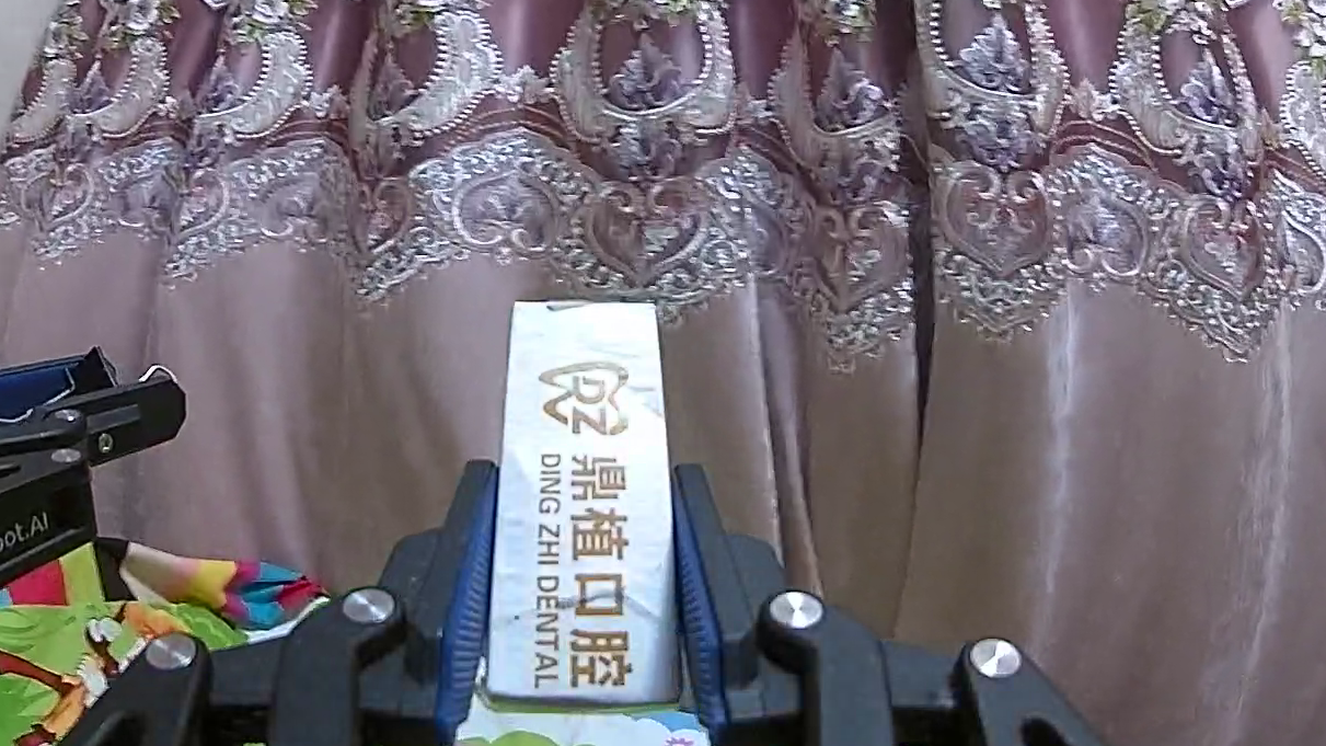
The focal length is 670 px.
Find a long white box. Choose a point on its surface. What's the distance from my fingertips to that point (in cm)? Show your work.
Where the fingertips would meet: at (589, 494), depth ≈ 12.9 cm
Long white box: at (586, 500), depth ≈ 10.7 cm
Ahead = object depth - fingertip depth = 10.7 - 12.9 = -2.2 cm
Right of the fingertips ≈ -0.1 cm
Down from the fingertips ≈ -0.5 cm
Distance = sqrt(ahead^2 + right^2 + down^2) = sqrt((-2.2)^2 + (-0.1)^2 + (-0.5)^2) = 2.3 cm
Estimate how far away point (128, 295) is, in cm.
75.2
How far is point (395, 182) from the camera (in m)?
0.680
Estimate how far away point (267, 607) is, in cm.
67.1
